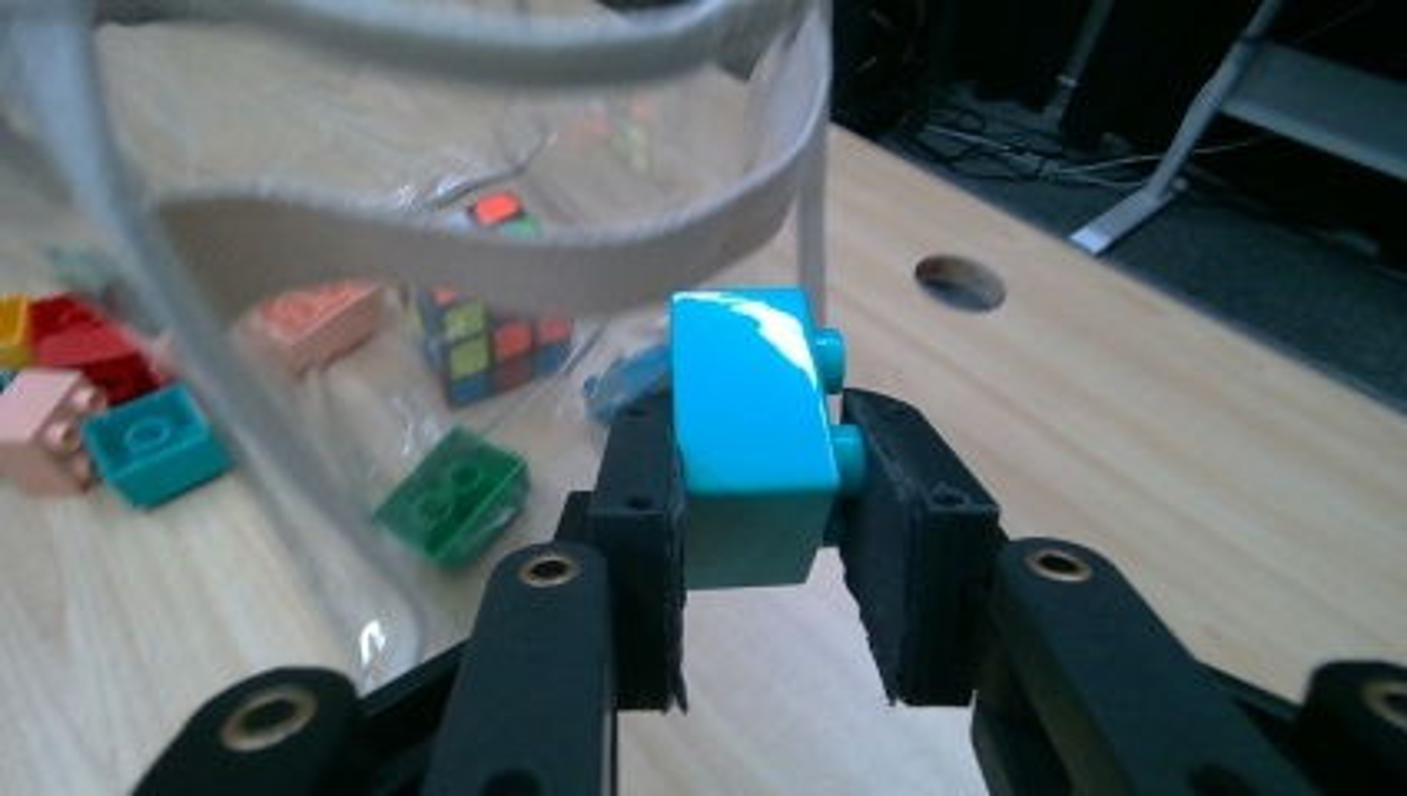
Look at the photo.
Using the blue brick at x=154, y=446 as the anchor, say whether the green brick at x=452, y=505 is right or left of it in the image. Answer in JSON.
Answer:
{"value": "right"}
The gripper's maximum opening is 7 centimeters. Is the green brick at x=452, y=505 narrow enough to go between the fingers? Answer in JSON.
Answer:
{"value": true}
